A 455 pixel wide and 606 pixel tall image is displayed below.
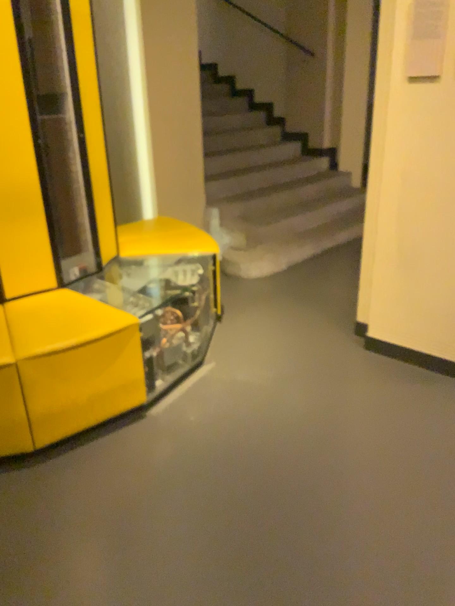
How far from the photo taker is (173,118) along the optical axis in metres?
3.87

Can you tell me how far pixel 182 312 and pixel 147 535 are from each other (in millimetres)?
1282

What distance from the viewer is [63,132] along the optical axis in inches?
94.6

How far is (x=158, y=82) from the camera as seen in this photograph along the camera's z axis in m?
3.78

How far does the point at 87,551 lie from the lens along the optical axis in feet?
5.46

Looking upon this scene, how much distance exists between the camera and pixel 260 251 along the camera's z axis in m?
4.21

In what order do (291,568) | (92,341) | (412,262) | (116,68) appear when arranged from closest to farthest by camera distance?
1. (291,568)
2. (92,341)
3. (412,262)
4. (116,68)

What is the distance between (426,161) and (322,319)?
4.10 feet

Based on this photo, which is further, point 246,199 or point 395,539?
point 246,199

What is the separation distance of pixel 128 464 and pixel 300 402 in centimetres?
85

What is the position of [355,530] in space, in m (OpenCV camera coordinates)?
(0.43, 0.79, 1.72)

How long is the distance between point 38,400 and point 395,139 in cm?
194

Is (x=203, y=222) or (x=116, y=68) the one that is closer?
(x=116, y=68)

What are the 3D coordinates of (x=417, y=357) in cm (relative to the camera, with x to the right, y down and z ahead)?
(99, 32, 266)

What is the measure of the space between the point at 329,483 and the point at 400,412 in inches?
23.3

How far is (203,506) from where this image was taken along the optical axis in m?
1.83

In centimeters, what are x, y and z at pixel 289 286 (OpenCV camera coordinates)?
(46, -7, 379)

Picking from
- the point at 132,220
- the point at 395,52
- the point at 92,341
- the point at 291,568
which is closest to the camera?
the point at 291,568

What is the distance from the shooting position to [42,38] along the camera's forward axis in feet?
7.32

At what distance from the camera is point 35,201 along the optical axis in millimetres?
2314

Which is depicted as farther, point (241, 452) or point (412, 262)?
point (412, 262)

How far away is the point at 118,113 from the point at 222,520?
3.01 m

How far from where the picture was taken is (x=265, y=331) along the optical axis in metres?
3.12
